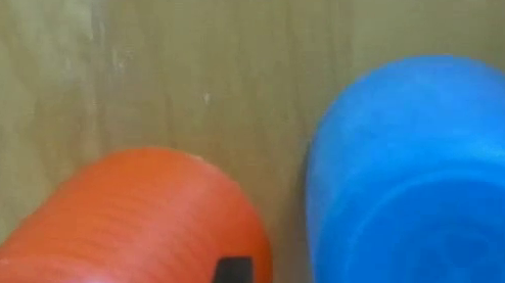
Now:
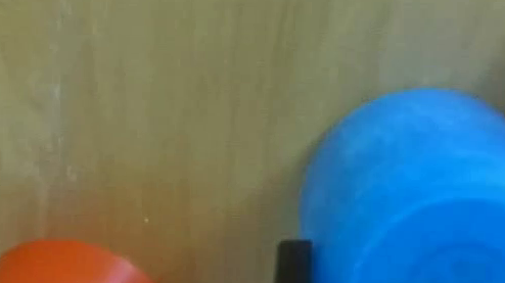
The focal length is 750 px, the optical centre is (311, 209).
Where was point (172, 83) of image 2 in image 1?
out of view
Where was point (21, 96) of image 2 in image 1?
out of view
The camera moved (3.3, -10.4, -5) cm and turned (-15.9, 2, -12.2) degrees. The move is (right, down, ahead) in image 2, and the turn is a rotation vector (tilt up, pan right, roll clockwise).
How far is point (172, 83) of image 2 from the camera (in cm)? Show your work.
Same point in image 1: out of view, so can't triangulate
Estimated depth: about 23.0 cm
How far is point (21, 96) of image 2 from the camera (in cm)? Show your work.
Same point in image 1: out of view, so can't triangulate
Estimated depth: about 23.9 cm
